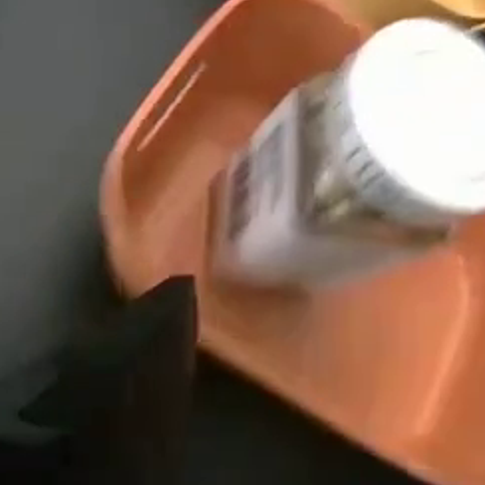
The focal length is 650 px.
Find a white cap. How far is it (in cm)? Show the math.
Position in the image: (428, 110)
Edges: (373, 34), (481, 209)
Span in pixels = sqrt((481 - 373)**2 + (209 - 34)**2) = 206 px
Actual span ~ 4.1 cm
Depth = focal length * actual span / span in pixels = 650 * 4.1 / 206 = 12.9 cm
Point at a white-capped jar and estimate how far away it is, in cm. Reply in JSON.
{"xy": [384, 154], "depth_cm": 12.2}
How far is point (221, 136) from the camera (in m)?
0.227
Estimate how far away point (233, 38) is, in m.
0.194
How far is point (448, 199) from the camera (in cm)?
12.5
